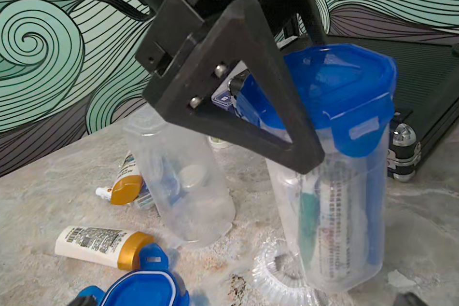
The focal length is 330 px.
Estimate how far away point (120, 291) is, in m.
0.323
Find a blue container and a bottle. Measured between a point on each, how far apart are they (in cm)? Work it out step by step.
Blue container: at (330, 201), depth ≈ 19.0 cm
Bottle: at (111, 247), depth ≈ 35.2 cm
Offset in the image plane ≈ 20.7 cm
Depth offset = 35.2 - 19.0 = 16.2 cm
Distance = sqrt(offset in the image plane^2 + depth offset^2) = sqrt(20.7^2 + 16.2^2) = 26.3 cm
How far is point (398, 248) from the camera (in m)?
0.296
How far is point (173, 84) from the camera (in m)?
0.150
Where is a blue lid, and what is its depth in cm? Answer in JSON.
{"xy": [146, 301], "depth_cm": 30.8}
